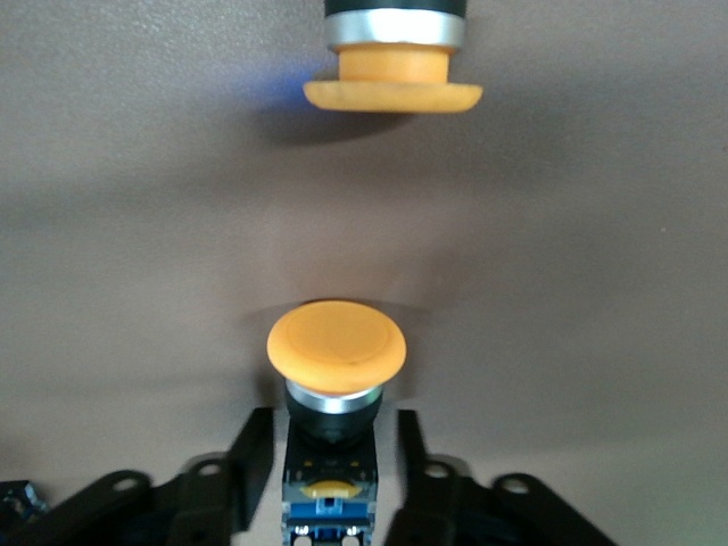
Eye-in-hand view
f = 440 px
The yellow button at (334, 347) has a width of 38 mm.
The yellow button at (334, 347) has a depth from the camera of 119 mm.
